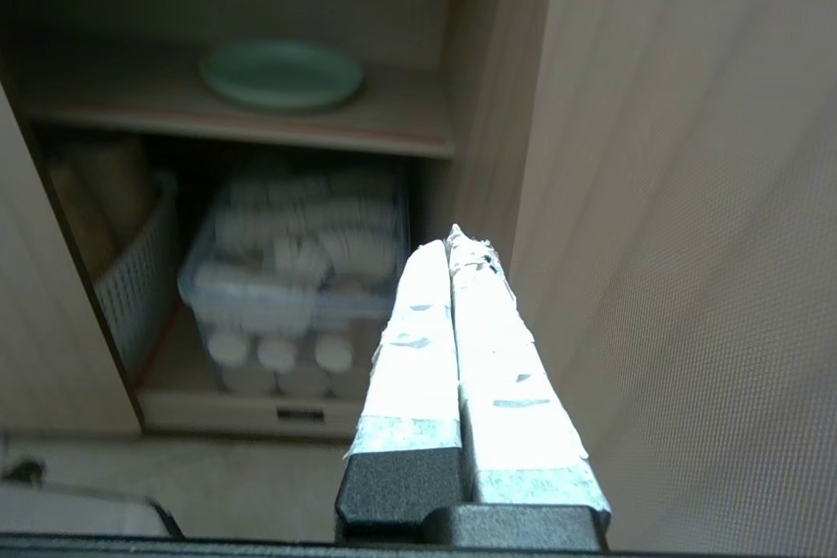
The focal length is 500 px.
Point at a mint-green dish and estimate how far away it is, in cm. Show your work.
Pixel: (269, 74)
Edge pixels: (201, 75), (363, 75)
Span in the image = 363 − 201 = 162 px
Real span ≈ 19.5 cm
Depth = focal length × real span ÷ span in the image = 500 × 19.5 ÷ 162 = 60.2 cm
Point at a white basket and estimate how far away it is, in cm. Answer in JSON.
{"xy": [135, 287], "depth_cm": 73.0}
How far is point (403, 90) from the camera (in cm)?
66.2
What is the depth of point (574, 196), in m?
0.272
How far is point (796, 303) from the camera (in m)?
0.145
